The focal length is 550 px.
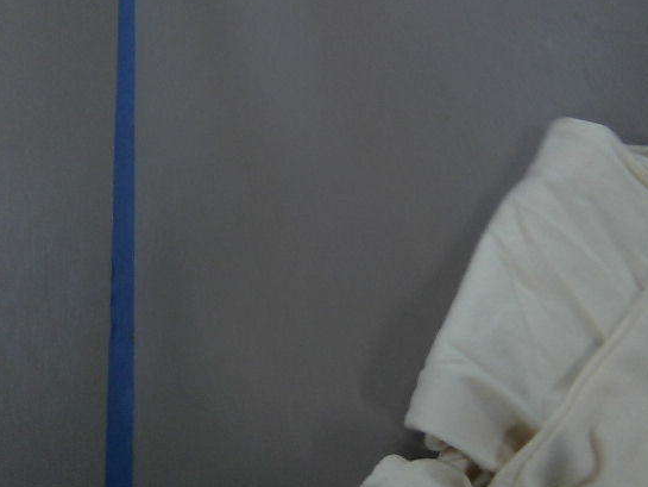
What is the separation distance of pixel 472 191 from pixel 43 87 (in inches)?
9.25

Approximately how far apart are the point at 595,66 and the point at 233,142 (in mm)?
180

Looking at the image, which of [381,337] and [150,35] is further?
[150,35]

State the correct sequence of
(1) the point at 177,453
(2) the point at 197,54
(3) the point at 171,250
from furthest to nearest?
(2) the point at 197,54, (3) the point at 171,250, (1) the point at 177,453

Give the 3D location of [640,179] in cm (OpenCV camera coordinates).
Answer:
(13.1, -2.7, 22.5)

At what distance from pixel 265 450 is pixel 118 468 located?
5.9cm

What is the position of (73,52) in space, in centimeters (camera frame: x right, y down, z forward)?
(-14.1, -10.7, 31.3)

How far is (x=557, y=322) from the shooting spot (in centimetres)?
20.4

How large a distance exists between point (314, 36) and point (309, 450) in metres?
0.210

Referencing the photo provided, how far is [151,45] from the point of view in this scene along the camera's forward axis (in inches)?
12.16

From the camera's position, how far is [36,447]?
0.742ft

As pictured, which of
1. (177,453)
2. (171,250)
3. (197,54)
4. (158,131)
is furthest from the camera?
(197,54)

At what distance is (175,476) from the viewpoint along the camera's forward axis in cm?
21.4

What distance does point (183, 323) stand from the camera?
9.36 inches

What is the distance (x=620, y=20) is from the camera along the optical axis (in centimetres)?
27.2

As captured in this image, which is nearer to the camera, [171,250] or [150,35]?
[171,250]

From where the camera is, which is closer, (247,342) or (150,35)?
(247,342)

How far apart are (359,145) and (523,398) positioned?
135 millimetres

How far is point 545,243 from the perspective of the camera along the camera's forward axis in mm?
213

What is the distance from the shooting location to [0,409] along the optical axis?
234 millimetres

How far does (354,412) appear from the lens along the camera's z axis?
0.214 m

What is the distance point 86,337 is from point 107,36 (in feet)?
0.580

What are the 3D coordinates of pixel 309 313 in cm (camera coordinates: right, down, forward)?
(-0.6, 2.9, 23.2)
